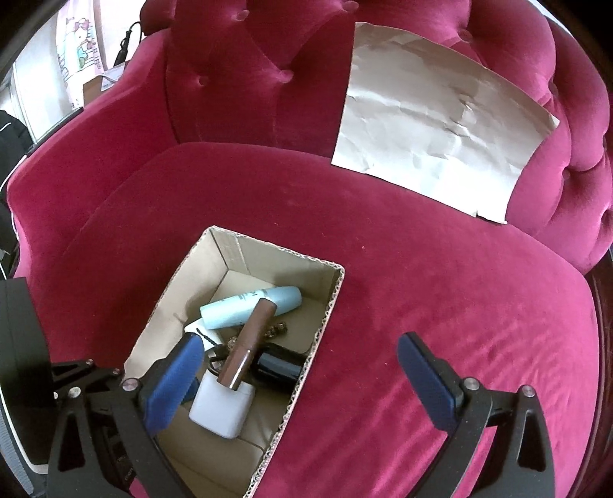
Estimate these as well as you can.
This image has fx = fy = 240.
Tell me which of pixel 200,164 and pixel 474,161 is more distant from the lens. pixel 200,164
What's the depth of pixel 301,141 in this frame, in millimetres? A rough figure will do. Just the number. 361
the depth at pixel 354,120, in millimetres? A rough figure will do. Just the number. 293
